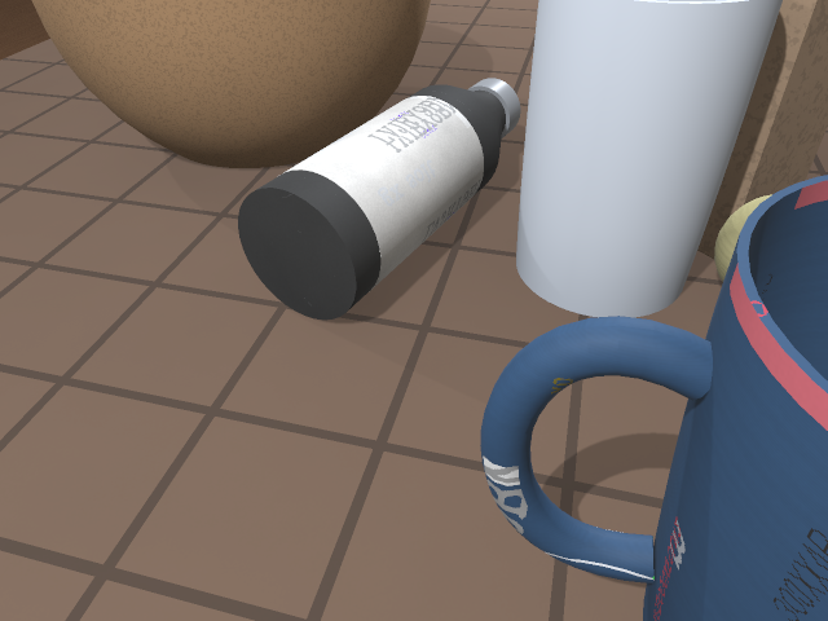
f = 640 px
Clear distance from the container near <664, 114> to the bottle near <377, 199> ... 23 mm
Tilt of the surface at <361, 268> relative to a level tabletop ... 86 degrees
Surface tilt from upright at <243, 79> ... 13 degrees
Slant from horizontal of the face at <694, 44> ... 90 degrees
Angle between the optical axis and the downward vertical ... 51 degrees
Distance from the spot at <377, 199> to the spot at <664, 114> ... 95 mm
